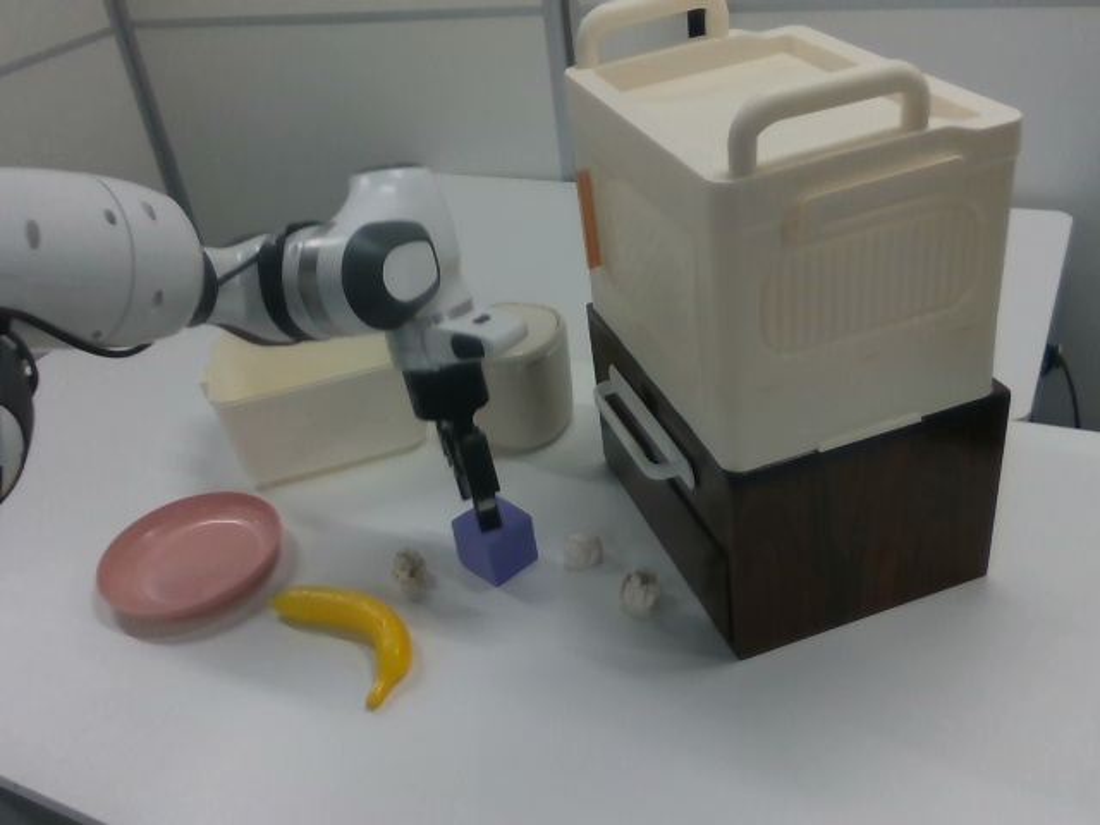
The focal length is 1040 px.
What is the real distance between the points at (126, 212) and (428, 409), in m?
0.381
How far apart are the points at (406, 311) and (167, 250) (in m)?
0.248
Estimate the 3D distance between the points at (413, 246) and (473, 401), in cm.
17.0
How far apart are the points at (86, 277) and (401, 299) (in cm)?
28.8
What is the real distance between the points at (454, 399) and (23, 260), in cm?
44.0
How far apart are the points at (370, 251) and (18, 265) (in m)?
0.303
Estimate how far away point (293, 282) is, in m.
0.843
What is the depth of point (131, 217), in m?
0.624
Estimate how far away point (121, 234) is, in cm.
61.6
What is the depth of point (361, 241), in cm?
82.6
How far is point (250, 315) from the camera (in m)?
0.872
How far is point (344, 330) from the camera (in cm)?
85.6
